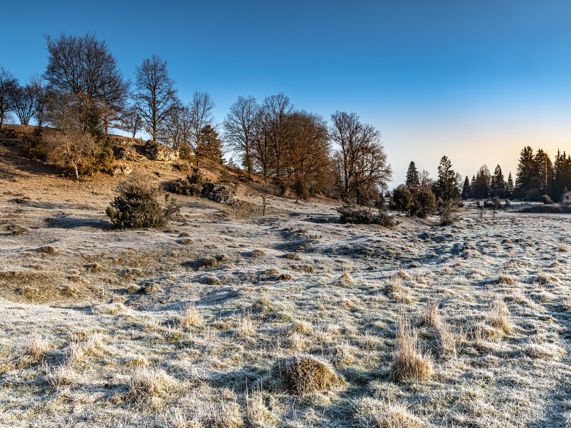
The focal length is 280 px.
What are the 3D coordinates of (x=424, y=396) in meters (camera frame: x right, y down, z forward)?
(1.53, 2.02, 3.12)

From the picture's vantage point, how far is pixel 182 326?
5523mm

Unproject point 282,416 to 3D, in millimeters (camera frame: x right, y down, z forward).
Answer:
(-26, 2064, 2898)

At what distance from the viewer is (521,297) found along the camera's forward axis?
6488mm

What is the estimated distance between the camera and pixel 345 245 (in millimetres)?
14592

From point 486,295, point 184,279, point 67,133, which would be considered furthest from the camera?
point 67,133

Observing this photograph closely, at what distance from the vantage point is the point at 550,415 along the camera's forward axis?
9.09 feet

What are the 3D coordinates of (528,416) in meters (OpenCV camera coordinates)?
(2.36, 1.97, 2.74)

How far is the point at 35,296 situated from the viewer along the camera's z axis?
7515mm

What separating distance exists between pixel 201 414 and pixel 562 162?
3614 inches

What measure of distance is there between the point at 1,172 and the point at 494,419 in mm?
36094

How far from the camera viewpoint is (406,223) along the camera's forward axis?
25.6 meters

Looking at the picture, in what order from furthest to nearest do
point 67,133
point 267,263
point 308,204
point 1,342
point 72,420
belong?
point 308,204, point 67,133, point 267,263, point 1,342, point 72,420

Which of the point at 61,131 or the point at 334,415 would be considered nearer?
the point at 334,415

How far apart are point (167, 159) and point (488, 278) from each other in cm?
3801

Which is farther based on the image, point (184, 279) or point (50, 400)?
point (184, 279)

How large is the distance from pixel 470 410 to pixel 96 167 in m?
33.8

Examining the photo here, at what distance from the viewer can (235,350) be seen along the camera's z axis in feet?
14.8

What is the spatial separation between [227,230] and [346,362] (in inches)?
548

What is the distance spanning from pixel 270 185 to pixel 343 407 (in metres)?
40.5

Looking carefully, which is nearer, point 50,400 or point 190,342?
point 50,400

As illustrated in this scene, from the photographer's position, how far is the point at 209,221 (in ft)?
67.2

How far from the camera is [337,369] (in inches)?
151
